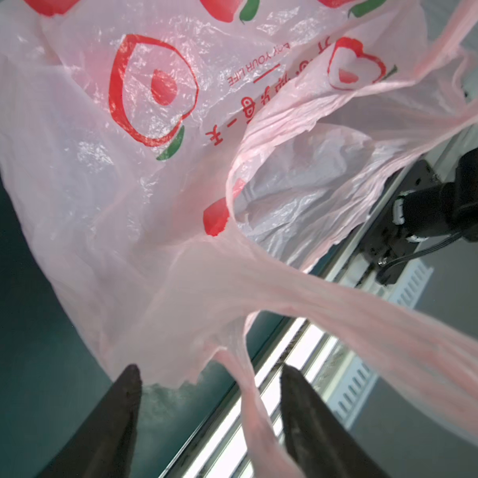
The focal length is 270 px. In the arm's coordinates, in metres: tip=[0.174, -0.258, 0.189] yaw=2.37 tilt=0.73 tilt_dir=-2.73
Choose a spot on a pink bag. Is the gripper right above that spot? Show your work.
Pink bag: pixel (150, 106)
Spot straight below the gripper: (154, 326)
Offset right in the image ≈ -0.020 m
Offset up in the image ≈ 0.147 m
Image right, in the arm's axes = (cos(yaw), sin(yaw)) = (cos(2.37), sin(2.37)) = (-0.717, 0.697)
Image up, in the arm's axes = (-sin(yaw), cos(yaw)) = (-0.697, -0.717)
Move = offset right × image right + offset up × image up = -0.020 × (-0.717, 0.697) + 0.147 × (-0.697, -0.717) = (-0.088, -0.119) m
New position = tip + move = (0.174, -0.258) + (-0.088, -0.119) = (0.086, -0.377) m
Distance to move = √((-0.088)² + (-0.119)²) = 0.148 m
Lined up (within 0.02 m)? 0.148 ≥ 0.02, so no
